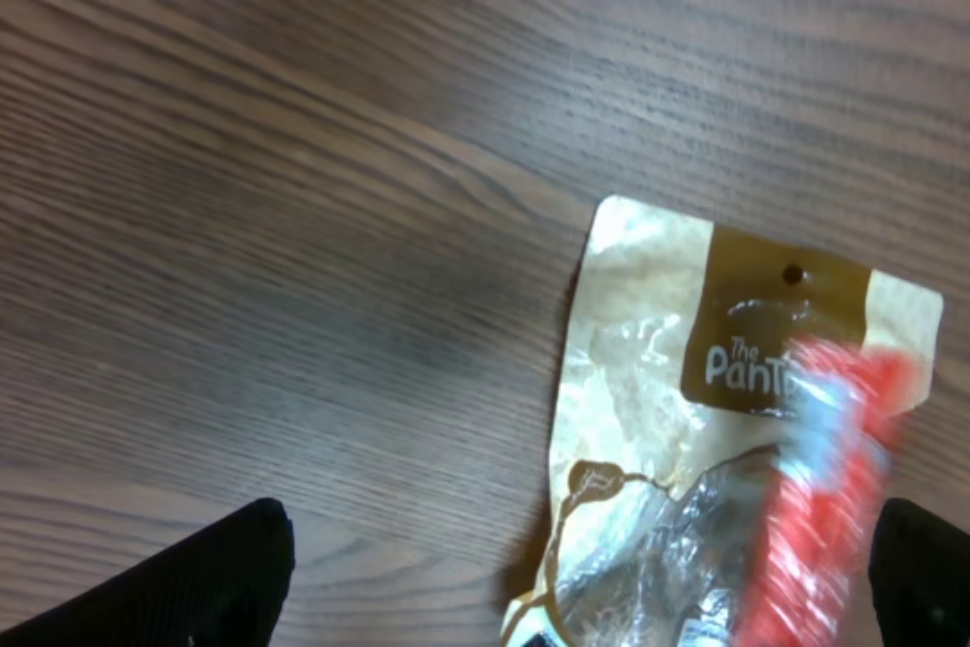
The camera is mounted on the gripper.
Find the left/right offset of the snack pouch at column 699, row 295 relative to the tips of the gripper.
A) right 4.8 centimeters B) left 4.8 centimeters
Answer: A)
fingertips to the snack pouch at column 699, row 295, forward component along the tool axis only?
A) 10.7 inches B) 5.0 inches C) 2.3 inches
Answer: B)
